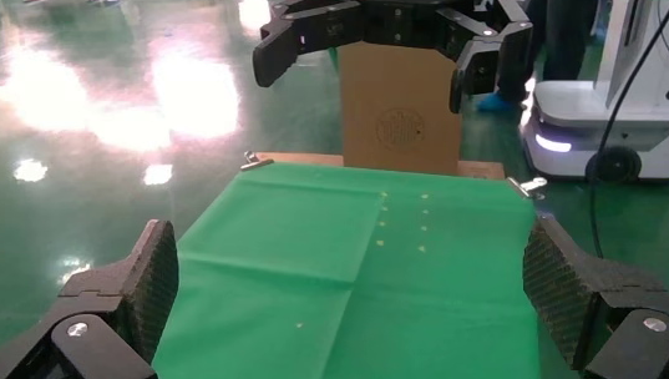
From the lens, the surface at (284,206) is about 96.2 centimeters away.
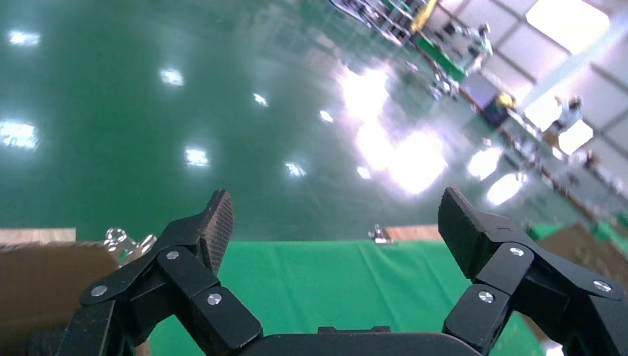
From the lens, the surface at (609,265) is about 129.7 centimeters away.
